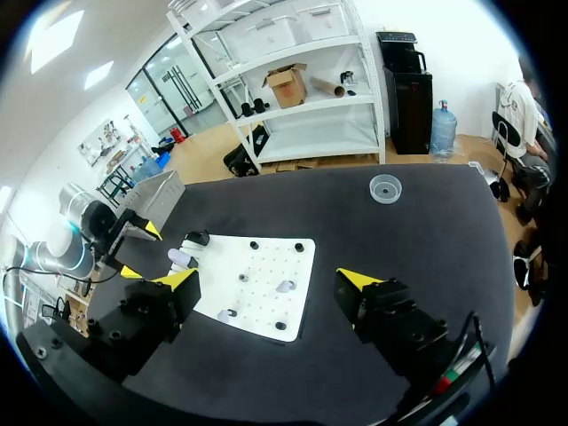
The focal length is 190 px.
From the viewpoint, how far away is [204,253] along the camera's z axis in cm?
35.5

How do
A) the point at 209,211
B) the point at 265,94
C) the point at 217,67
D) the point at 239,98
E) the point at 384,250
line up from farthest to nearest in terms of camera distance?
the point at 239,98
the point at 217,67
the point at 265,94
the point at 209,211
the point at 384,250

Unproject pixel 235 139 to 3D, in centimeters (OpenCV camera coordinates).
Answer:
(-55.6, -100.5, 264.1)

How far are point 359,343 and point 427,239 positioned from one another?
0.180 metres

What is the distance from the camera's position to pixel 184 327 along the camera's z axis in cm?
26.2

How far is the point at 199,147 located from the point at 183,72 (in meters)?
1.705

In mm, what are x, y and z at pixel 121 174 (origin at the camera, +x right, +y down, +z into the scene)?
(-3179, -687, 2940)

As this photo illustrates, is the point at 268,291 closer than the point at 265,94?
Yes

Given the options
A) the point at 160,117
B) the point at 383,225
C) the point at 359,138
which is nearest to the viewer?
the point at 383,225

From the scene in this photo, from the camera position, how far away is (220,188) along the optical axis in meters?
0.500

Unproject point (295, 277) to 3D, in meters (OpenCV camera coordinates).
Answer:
(0.032, 0.102, 0.258)

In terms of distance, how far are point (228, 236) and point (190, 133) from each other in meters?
4.378

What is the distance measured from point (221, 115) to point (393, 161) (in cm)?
334.6

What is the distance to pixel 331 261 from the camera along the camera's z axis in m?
0.259

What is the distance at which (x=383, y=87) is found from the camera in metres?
1.175

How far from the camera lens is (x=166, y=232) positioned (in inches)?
18.64

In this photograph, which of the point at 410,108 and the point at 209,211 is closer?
the point at 209,211

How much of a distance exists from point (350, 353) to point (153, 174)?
2.962m

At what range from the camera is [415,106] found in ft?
2.991

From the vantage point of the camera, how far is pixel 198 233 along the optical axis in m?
0.366

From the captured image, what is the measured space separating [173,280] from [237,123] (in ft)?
5.053

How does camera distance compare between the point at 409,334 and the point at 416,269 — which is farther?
the point at 416,269

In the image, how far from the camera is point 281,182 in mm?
419
